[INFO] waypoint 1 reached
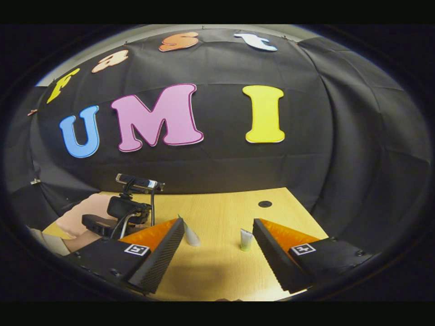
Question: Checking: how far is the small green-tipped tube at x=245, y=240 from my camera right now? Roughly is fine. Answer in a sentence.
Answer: From where the picture was taken, the small green-tipped tube at x=245, y=240 is about 30 cm away.

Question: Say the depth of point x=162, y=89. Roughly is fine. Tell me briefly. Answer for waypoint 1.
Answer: Point x=162, y=89 lies at roughly 47 cm from the camera.

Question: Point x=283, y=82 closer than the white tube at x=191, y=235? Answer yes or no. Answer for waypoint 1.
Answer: no

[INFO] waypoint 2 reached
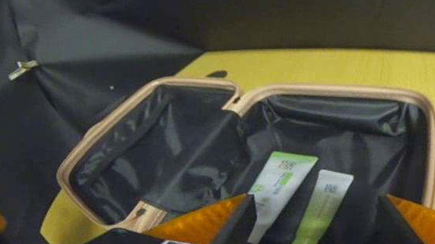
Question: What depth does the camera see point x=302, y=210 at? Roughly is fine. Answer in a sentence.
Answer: From where the picture was taken, point x=302, y=210 is about 23 cm away.

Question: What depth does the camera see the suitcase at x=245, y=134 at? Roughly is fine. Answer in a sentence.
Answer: From the look of it, the suitcase at x=245, y=134 is 33 cm from the camera.

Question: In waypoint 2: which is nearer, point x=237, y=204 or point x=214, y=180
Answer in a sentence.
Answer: Checking point x=237, y=204 against point x=214, y=180, the one with less depth is point x=237, y=204.

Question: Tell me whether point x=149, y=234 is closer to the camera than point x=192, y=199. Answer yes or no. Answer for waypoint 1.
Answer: yes

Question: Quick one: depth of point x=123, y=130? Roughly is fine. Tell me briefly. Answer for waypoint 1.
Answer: The camera is separated from point x=123, y=130 by 50 cm.

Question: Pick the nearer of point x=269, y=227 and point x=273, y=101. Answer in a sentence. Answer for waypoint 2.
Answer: Weighing point x=269, y=227 against point x=273, y=101 for camera distance, the nearer is point x=269, y=227.

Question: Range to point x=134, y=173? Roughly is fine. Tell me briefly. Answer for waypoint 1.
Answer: Point x=134, y=173 is at a depth of 60 cm.

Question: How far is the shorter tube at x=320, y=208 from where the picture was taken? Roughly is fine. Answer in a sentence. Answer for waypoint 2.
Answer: Along the camera's viewing axis, the shorter tube at x=320, y=208 is 22 cm out.

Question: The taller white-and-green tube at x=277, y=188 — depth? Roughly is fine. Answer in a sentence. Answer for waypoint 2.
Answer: Relative to the camera, the taller white-and-green tube at x=277, y=188 sits at a depth of 25 cm.

